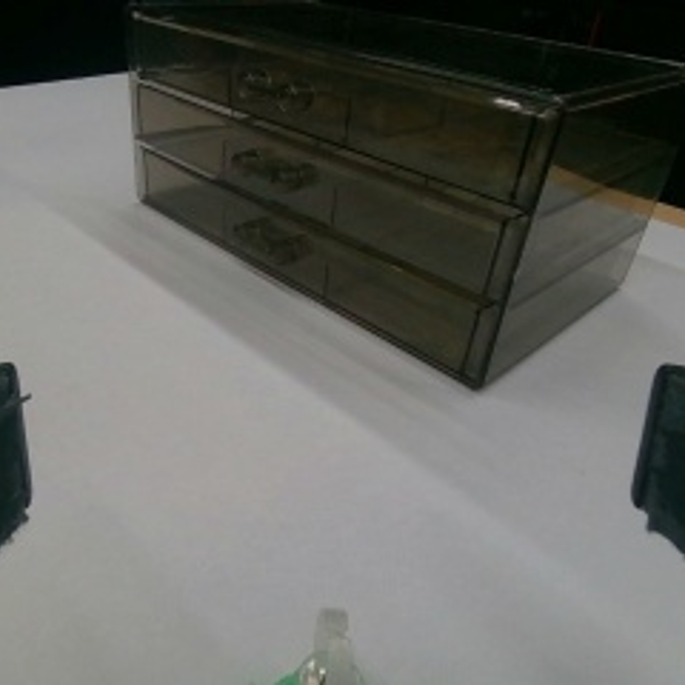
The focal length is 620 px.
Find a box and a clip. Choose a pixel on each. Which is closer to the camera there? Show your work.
Box: pixel (386, 172), depth ≈ 22.7 cm
Clip: pixel (321, 657), depth ≈ 14.1 cm
Compare the depths: 14.1 < 22.7
Closer: clip
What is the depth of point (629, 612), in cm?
15.4
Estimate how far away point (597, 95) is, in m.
0.194
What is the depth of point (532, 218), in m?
0.196
